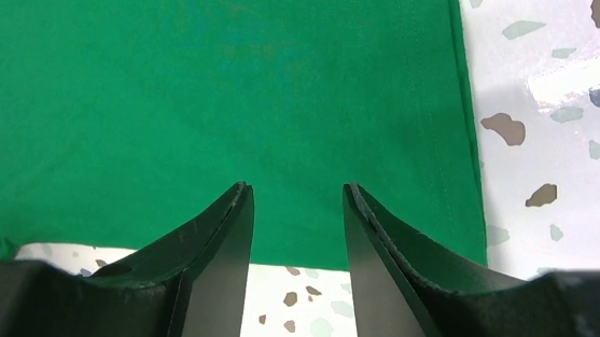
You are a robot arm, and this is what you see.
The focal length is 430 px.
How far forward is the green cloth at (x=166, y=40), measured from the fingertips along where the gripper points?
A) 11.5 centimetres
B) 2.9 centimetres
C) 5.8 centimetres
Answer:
A)
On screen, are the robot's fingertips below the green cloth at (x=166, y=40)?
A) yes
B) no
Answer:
A)
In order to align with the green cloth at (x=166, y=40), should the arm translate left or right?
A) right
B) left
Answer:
B)
